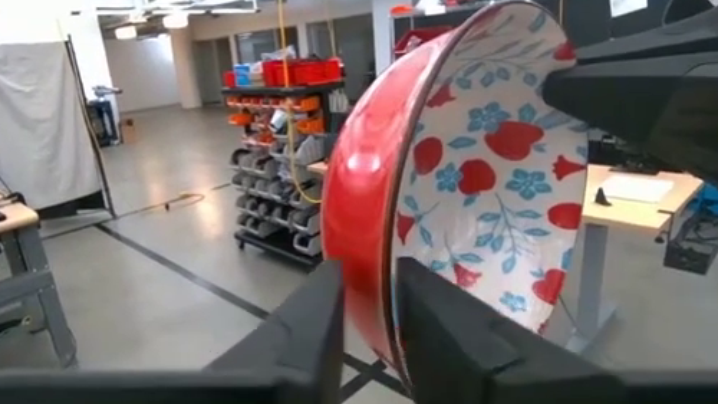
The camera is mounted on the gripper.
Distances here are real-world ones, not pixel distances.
* **pixel [150, 269] ↔ pixel [313, 243] distance:** 1.3 m.
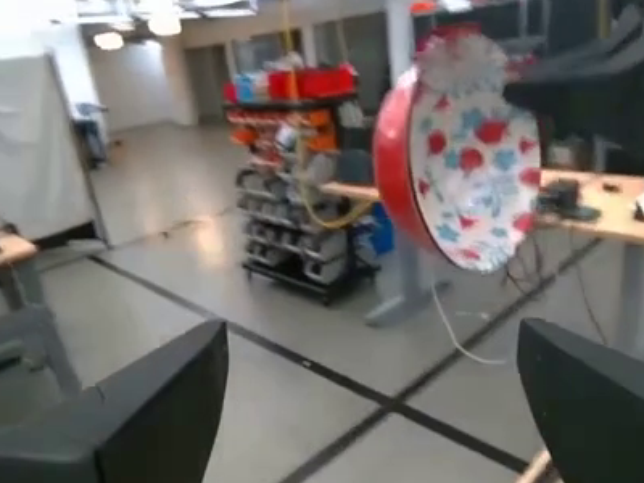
* **pixel [617, 448] ↔ pixel [0, 174] distance:** 5.0 m.
